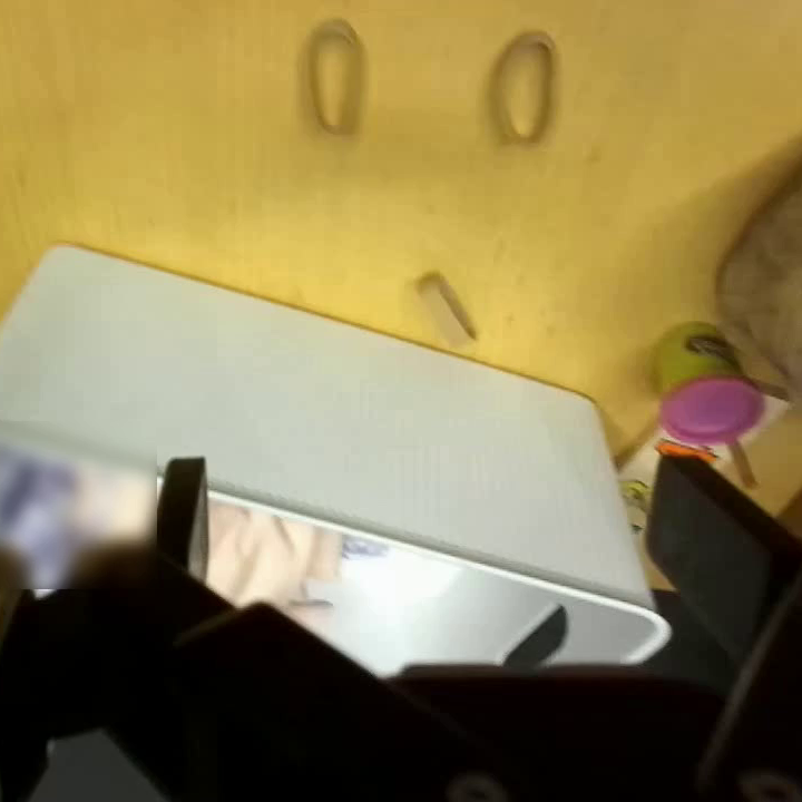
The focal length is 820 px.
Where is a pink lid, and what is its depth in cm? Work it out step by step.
Pixel: (712, 410)
Edge pixels: (661, 410), (763, 410)
Size in the image = 763 − 661 = 102 px
Physical size ≈ 5.4 cm
Distance from the camera = focal length × physical size / size in the image = 820 × 5.4 / 102 = 43.4 cm
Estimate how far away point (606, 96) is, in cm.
38.4
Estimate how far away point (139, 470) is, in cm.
38.3
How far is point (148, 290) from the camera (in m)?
0.473
